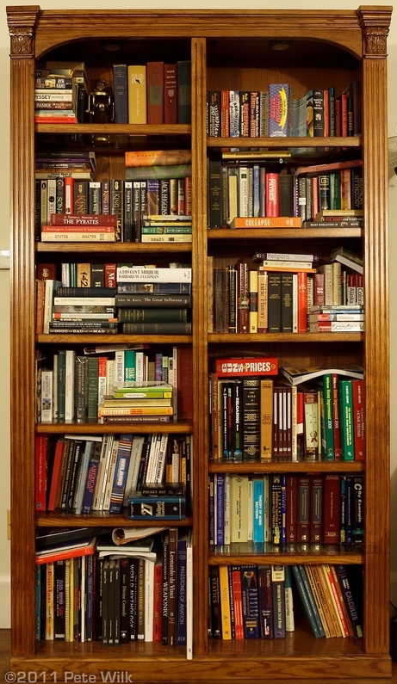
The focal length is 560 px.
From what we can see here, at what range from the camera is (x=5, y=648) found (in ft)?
6.90

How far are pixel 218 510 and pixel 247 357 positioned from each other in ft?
1.77

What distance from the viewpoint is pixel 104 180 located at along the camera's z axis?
2.16 meters

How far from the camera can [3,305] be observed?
2286mm

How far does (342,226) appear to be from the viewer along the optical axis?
6.19ft

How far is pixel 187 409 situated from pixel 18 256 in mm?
778

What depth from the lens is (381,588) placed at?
1.85m

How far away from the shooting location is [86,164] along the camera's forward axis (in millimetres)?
2005

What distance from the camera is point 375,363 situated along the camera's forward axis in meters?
1.86

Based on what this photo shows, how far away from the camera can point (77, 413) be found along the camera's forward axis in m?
1.97

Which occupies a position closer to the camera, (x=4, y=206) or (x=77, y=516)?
(x=77, y=516)

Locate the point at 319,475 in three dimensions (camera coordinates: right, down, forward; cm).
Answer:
(42, 46, 195)

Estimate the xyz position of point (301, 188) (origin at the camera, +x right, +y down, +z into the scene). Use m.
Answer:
(0.36, -0.54, 1.98)

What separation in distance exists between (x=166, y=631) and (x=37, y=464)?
710mm

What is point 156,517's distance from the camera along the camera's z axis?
1.86 meters

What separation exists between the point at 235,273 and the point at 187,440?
1.99 feet

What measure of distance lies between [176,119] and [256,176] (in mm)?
340

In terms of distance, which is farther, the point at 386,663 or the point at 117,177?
the point at 117,177

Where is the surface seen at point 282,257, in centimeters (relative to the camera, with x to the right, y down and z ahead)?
(29, -29, 196)

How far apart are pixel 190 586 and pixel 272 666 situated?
368 mm
